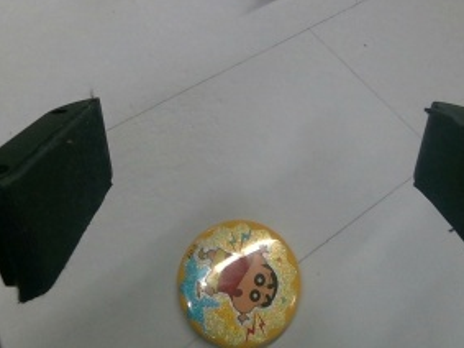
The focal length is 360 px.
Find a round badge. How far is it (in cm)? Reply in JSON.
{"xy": [238, 279], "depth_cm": 12.7}
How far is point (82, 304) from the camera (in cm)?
12.7
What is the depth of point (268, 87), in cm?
17.4
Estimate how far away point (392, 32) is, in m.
0.194
